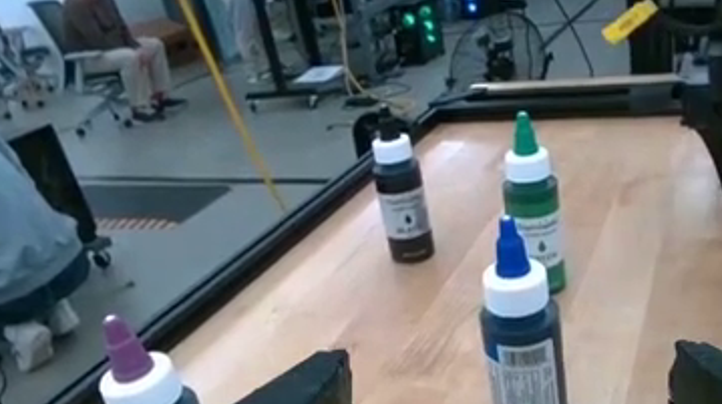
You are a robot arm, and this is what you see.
Along the gripper's pointing direction, would the purple-tipped bottle at (151,402) lie beyond a 200 millimeters advance? Answer yes or no. no
What two moves in the plane normal to the approach direction would put the TCP in line with the purple-tipped bottle at (151,402)? Just 124 millimeters to the left and 86 millimeters down.
Distance from the end of the fingers to the blue bottle at (517,314), please. Something like 163 millimeters.
